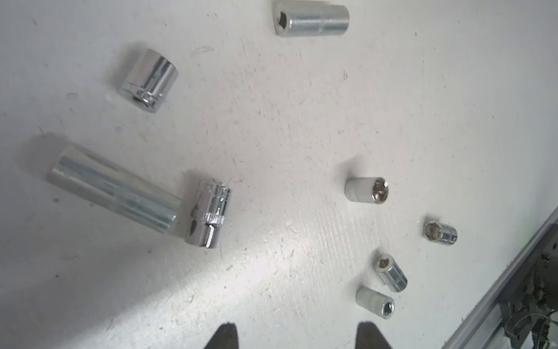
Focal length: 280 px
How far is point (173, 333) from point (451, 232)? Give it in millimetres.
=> 231mm
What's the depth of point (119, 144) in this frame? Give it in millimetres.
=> 127mm
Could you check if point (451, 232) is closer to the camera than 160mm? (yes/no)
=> no
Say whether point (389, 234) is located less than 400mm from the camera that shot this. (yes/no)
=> yes
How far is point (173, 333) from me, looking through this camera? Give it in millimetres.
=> 142mm
